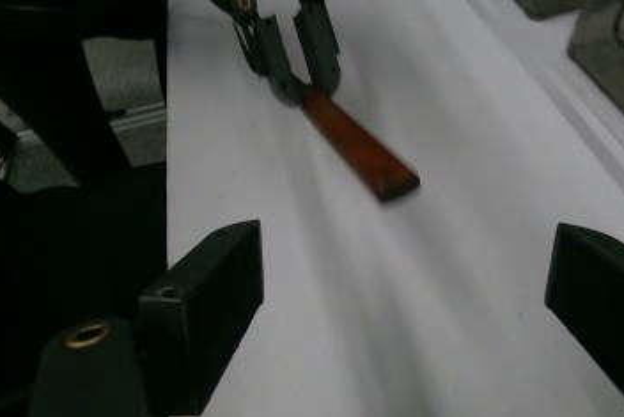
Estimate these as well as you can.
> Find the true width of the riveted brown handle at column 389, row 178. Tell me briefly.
roughly 16 millimeters
